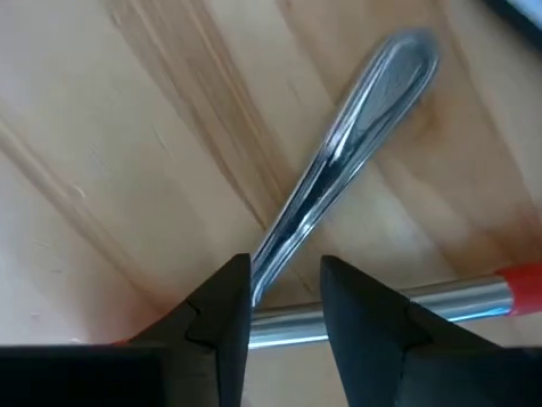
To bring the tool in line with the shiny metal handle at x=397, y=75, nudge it right.
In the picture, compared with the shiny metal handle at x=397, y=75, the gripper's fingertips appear lower.
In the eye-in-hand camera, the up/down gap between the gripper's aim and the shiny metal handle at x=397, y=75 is 5 cm up.
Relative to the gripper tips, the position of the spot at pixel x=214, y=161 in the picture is higher.
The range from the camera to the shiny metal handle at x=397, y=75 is 11 cm.
